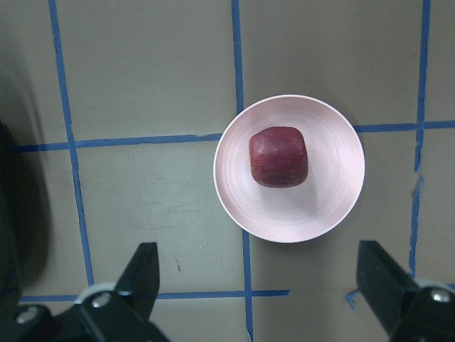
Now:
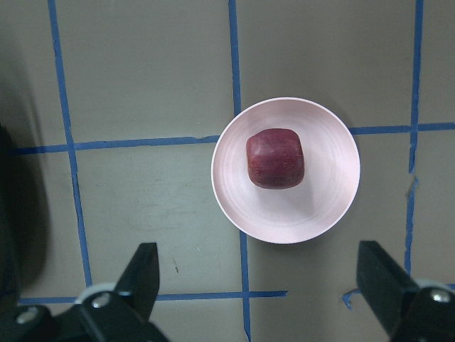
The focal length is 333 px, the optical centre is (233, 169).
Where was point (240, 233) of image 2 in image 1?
[243, 232]
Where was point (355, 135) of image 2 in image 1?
[359, 133]
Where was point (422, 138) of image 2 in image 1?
[428, 136]
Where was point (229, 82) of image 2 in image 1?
[232, 79]
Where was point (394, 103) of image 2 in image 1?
[399, 101]
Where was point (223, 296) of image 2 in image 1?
[225, 295]
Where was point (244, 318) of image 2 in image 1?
[247, 317]
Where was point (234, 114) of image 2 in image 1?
[237, 112]
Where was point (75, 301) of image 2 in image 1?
[75, 301]
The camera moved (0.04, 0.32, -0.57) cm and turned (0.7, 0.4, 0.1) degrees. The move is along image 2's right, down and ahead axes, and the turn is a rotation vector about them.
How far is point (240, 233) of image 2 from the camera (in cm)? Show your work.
Match in image 1: (243, 232)
Lens distortion: small
With the camera's turn undone = (243, 232) rotated by (-0.7, -0.4, -0.1) degrees = (241, 236)
Disparity in y = 236 - 233 = 3 px, too small to triangulate
Depth by eye ≈ 48.8 cm
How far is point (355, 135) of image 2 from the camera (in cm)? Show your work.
Match in image 1: (359, 133)
Lens distortion: small
With the camera's turn undone = (359, 133) rotated by (-0.7, -0.4, -0.1) degrees = (356, 137)
Disparity in y = 137 - 135 = 2 px, too small to triangulate
Depth by eye ≈ 45.7 cm
